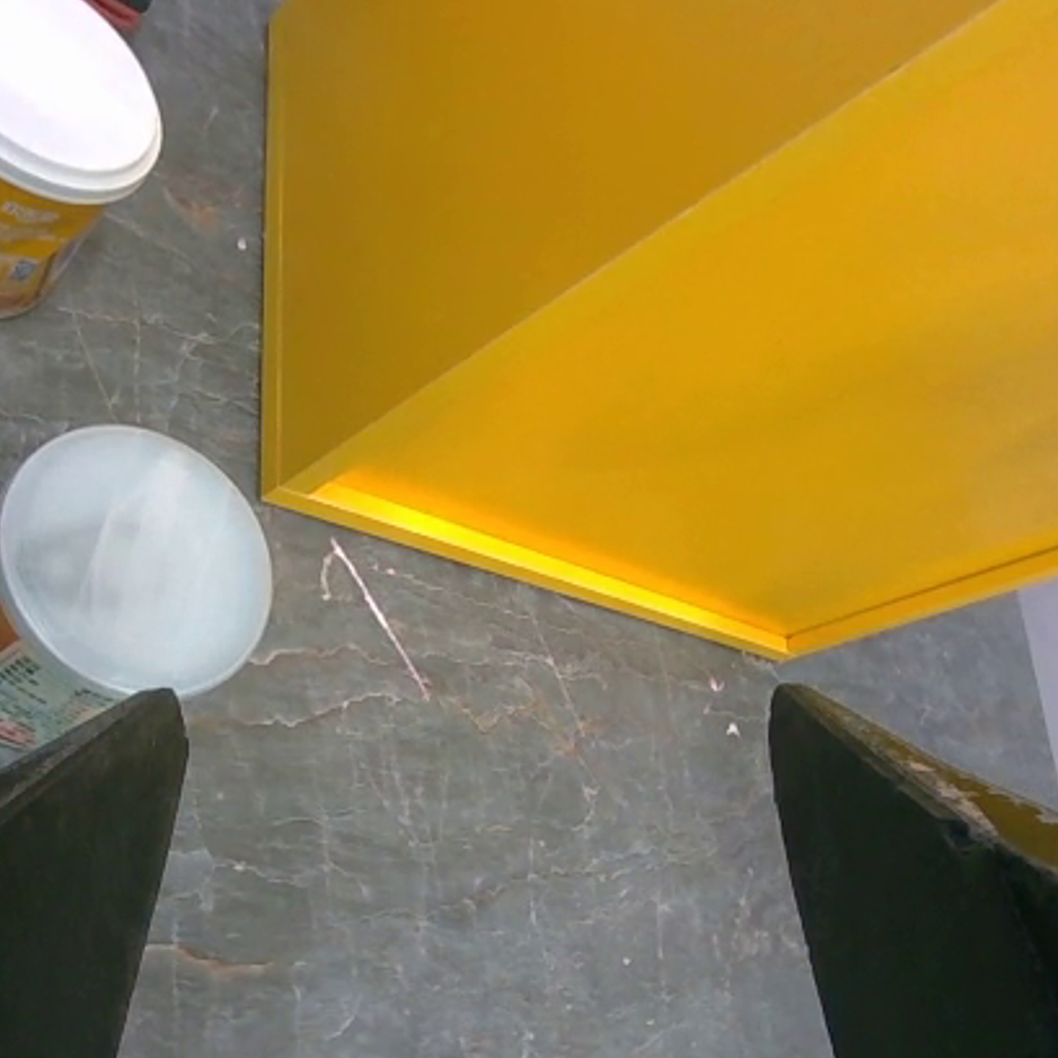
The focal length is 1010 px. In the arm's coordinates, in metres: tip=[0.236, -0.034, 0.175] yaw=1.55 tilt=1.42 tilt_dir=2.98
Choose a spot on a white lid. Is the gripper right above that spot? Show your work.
White lid: pixel (9, 58)
Where the gripper would land: (22, 879)
Error right in the image ≈ -0.071 m
Error up in the image ≈ 0.180 m
Image right, in the arm's axes = (cos(yaw), sin(yaw)) = (cos(1.55), sin(1.55)) = (0.021, 1.000)
Image up, in the arm's axes = (-sin(yaw), cos(yaw)) = (-1.000, 0.021)
Move = error right · image right + error up · image up = -0.071 · (0.021, 1.000) + 0.180 · (-1.000, 0.021) = (-0.181, -0.067) m
Goal = tip + move = (0.236, -0.034) + (-0.181, -0.067) = (0.055, -0.101) m
Distance to move = √((-0.181)² + (-0.067)²) = 0.193 m
Lined up (within 0.02 m)? 0.193 ≥ 0.02, so no
